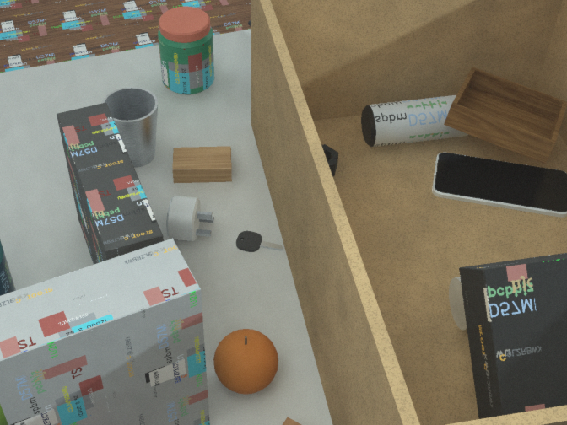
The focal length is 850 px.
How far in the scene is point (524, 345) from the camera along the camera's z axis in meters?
0.746

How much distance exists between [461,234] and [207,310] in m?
0.306

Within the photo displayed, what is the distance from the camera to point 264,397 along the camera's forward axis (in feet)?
2.721

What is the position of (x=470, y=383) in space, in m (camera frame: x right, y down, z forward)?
(0.183, 0.168, 0.844)

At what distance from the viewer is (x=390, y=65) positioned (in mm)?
1084

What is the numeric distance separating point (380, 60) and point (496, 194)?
0.221 m

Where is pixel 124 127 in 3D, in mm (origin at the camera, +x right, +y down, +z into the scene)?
(-187, -100, 998)

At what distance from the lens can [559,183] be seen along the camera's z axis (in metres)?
1.038

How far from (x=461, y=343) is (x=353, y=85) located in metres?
0.379

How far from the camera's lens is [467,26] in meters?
1.065

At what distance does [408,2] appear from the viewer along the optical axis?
1022 mm

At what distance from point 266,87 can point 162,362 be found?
37.9 centimetres

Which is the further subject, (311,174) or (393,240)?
(393,240)

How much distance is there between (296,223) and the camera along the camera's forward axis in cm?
87.1

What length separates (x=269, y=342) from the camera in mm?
816

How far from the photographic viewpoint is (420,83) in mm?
1115

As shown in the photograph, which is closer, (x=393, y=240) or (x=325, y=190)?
(x=325, y=190)

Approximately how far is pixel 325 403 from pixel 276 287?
5.98 inches

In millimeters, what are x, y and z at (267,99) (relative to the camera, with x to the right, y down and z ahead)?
(-17, -126, 955)

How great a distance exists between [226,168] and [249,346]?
290 millimetres
